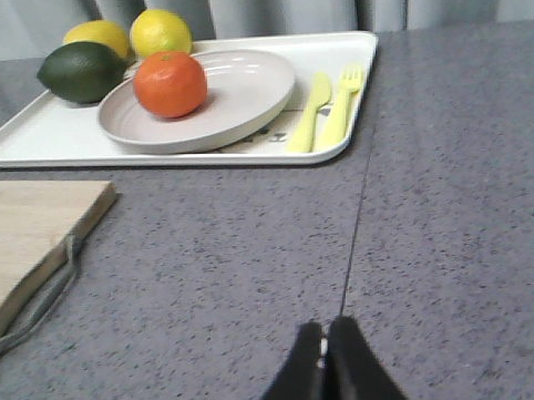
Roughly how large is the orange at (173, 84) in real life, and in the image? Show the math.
True size ≈ 6.9 cm
Endpoints: (133, 84), (206, 84)
Size in pixels = 206 - 133 = 73 px
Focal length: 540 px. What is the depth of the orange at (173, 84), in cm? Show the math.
Distance = focal length * true size / size in pixels = 540 * 6.9 / 73 = 51.0 cm
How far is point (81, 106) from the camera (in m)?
0.618
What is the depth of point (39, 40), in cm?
76.9
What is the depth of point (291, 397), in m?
0.083
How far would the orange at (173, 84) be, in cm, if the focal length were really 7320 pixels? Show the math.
Distance = focal length * true size / size in pixels = 7320 * 6.9 / 73 = 691.9 cm
